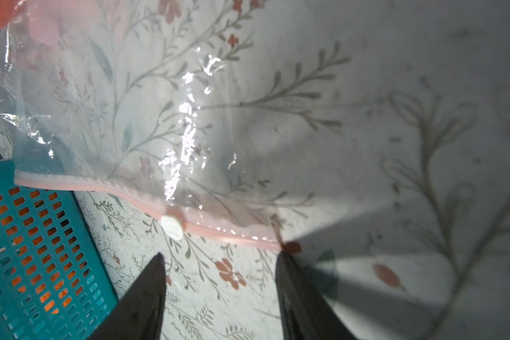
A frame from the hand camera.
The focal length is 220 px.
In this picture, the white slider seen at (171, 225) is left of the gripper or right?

Left for the white slider seen at (171, 225).

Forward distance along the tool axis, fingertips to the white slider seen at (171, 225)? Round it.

4cm forward.

